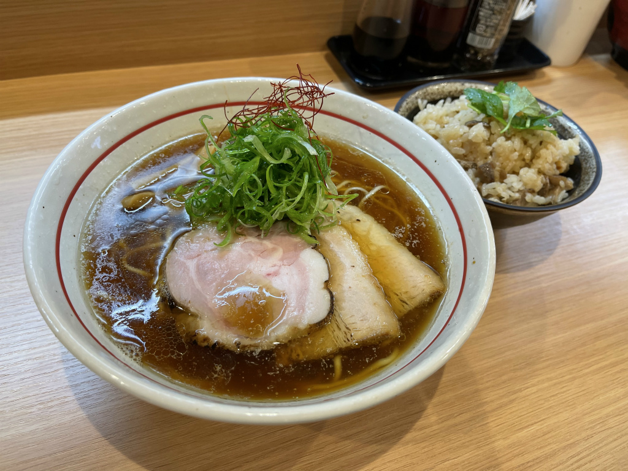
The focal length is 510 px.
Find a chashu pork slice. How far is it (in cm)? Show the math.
Position in the image: (247, 287)
Endpoints: (167, 282), (330, 293)
Apparent size = √((330 − 167)² + (293 − 282)²) = 163 px
Actual size ≈ 7.2 cm
Distance from the camera = focal length × actual size ÷ apparent size = 510 × 7.2 ÷ 163 = 22.5 cm
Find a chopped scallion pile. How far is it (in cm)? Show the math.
Position in the image: (265, 175)
Endpoints: (173, 194), (330, 160)
Apparent size = √((330 − 173)² + (194 − 160)²) = 161 px
Actual size ≈ 7.5 cm
Distance from the camera = focal length × actual size ÷ apparent size = 510 × 7.5 ÷ 161 = 23.8 cm
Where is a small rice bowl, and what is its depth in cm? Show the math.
Position in the image: (501, 154)
Endpoints: (416, 113), (572, 187)
Apparent size = √((572 − 416)² + (187 − 113)²) = 173 px
Actual size ≈ 9.9 cm
Distance from the camera = focal length × actual size ÷ apparent size = 510 × 9.9 ÷ 173 = 29.2 cm
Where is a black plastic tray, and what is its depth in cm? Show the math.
Position in the image: (427, 74)
Endpoints: (342, 67), (549, 62)
Apparent size = √((549 − 342)² + (67 − 62)²) = 207 px
Actual size ≈ 15.7 cm
Distance from the camera = focal length × actual size ÷ apparent size = 510 × 15.7 ÷ 207 = 38.7 cm
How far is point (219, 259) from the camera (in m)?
0.23
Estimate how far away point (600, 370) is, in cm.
24.1
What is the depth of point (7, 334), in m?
0.22
